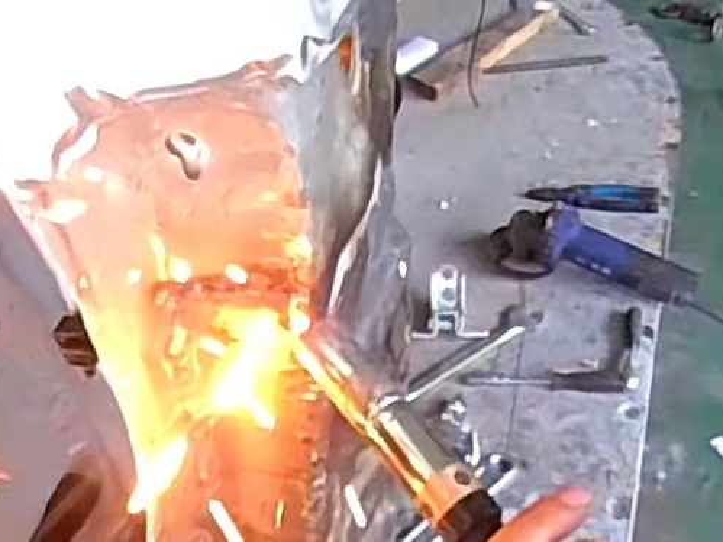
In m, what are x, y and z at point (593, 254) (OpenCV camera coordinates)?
(0.324, -0.023, 1.382)

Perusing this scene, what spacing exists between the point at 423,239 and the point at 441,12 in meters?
0.702

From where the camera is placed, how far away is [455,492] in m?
0.357

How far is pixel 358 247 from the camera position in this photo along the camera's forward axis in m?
0.460

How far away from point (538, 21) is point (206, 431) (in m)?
1.742

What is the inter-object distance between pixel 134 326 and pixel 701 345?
1776 millimetres

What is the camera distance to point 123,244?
39.1 centimetres

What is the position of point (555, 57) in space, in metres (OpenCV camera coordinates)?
(0.396, -0.436, 2.015)

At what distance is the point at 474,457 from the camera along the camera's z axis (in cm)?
118.0

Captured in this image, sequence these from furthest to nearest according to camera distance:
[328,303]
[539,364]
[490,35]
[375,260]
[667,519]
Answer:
[490,35], [667,519], [539,364], [375,260], [328,303]

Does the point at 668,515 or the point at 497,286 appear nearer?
the point at 497,286

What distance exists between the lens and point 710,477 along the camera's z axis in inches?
70.77

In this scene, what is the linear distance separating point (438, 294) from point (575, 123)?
0.573 meters

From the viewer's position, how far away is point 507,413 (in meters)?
1.244

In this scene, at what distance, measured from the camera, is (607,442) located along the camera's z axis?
3.960 feet

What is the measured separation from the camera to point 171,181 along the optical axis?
392 millimetres

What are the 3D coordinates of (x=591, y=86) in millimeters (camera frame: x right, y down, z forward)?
(444, -356, 1904)

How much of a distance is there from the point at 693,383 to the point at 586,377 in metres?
0.779

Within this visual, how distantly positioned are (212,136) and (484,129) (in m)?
1.469

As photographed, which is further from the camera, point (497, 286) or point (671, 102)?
point (671, 102)

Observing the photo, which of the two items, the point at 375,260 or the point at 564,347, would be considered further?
the point at 564,347

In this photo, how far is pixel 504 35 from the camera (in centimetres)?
199.4

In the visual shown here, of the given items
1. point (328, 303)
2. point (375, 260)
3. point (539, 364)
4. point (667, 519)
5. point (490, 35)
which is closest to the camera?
point (328, 303)
